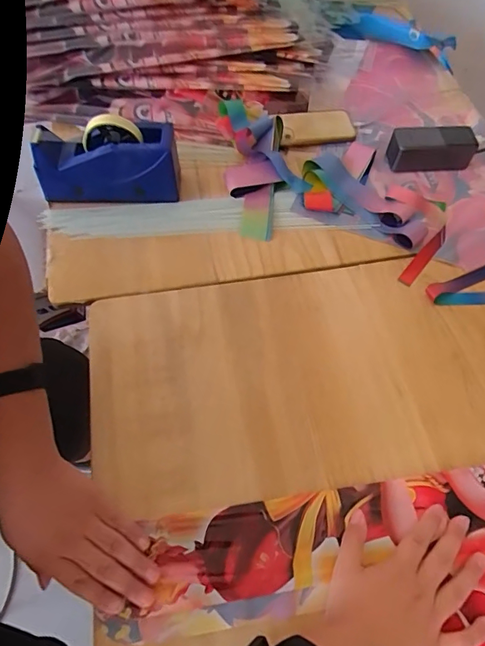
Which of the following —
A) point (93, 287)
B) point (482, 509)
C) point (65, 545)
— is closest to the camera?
point (65, 545)

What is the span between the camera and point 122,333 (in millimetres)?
566

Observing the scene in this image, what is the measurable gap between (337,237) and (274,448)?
32.7 cm

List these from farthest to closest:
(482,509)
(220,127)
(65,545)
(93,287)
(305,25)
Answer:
(305,25), (220,127), (93,287), (482,509), (65,545)

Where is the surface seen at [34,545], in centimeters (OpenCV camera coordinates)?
(-19.8, 21.2, 42.2)

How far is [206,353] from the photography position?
1.852ft

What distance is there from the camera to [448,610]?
1.361 feet

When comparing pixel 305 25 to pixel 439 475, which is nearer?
pixel 439 475

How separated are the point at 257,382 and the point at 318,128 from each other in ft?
1.544

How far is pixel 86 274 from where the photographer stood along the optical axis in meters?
0.618

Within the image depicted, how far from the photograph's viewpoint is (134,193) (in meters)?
0.666

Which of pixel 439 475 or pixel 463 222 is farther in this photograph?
pixel 463 222

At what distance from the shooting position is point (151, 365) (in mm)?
549

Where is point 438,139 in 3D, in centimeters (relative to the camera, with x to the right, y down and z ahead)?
(31.0, -28.9, 70.2)

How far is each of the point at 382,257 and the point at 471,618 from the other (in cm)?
44.1

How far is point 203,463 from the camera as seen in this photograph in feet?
1.638

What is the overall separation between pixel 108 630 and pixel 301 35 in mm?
914

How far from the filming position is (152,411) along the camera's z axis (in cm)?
52.4

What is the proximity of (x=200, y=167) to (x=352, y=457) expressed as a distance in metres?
0.501

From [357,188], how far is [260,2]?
1.302 ft

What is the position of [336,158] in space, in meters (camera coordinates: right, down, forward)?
(0.152, -0.267, 0.720)

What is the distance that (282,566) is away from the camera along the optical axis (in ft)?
1.473

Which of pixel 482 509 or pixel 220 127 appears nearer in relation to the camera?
pixel 482 509
